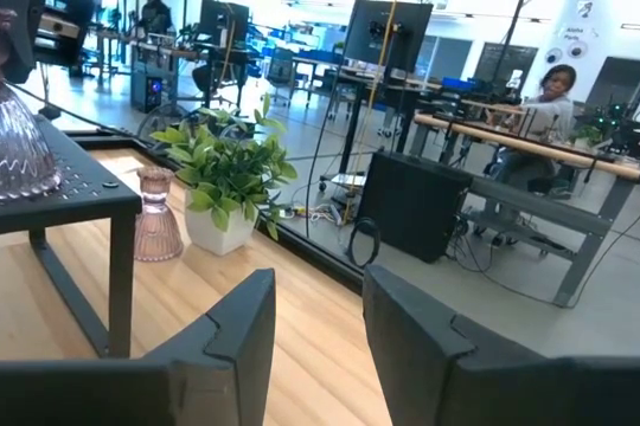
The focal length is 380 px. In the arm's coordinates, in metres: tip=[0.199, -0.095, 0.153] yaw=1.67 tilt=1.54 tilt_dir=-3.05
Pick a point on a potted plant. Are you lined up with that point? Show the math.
Potted plant: at (222, 178)
Where the gripper would land if lowered straight down: below the picture
Offset right in the picture ≈ -0.067 m
Offset up in the picture ≈ 0.296 m
Picture right, in the arm's axes = (cos(yaw), sin(yaw)) = (cos(1.67), sin(1.67)) = (-0.099, 0.995)
Picture up, in the arm's axes = (-sin(yaw), cos(yaw)) = (-0.995, -0.099)
Move = offset right × picture right + offset up × picture up = -0.067 × (-0.099, 0.995) + 0.296 × (-0.995, -0.099) = (-0.288, -0.096) m
Goal = tip + move = (0.199, -0.095) + (-0.288, -0.096) = (-0.089, -0.191) m
Distance to move = √((-0.288)² + (-0.096)²) = 0.304 m
Lined up (within 0.02 m)? 0.304 ≥ 0.02, so no
